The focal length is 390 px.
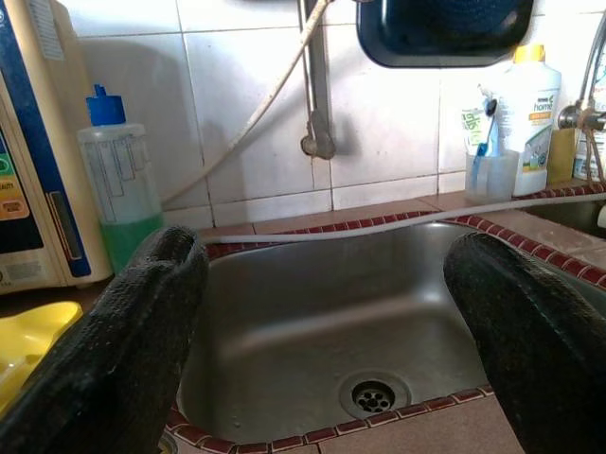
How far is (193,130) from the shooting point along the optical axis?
520 millimetres

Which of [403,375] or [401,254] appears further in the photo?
[401,254]

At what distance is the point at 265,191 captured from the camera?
1.877 feet

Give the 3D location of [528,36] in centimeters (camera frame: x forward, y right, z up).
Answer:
(58.9, 35.5, 30.1)

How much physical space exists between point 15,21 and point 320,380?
46.6 centimetres

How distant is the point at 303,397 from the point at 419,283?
245 millimetres

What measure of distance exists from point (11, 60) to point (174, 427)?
1.015ft

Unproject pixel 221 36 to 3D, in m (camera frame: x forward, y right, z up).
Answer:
(0.495, -0.110, 0.251)

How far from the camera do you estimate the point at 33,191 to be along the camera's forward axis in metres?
0.335

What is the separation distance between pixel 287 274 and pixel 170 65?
31.7cm

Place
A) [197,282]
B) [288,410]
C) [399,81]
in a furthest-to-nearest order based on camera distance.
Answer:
[399,81], [288,410], [197,282]

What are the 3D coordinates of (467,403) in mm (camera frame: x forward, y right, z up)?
(225, 98, -106)

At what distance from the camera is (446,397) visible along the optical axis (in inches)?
9.16

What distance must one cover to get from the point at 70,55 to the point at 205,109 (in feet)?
0.573

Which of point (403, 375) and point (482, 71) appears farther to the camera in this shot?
point (482, 71)

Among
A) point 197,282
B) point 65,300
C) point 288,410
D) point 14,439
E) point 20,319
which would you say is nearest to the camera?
point 14,439

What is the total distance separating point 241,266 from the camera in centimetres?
49.9

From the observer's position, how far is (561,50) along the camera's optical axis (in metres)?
0.611

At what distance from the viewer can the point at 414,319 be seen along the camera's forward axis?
0.563 m

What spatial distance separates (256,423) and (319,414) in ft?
0.231

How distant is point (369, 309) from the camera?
22.38 inches

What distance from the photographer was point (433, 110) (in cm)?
60.0

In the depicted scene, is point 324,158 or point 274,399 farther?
point 324,158
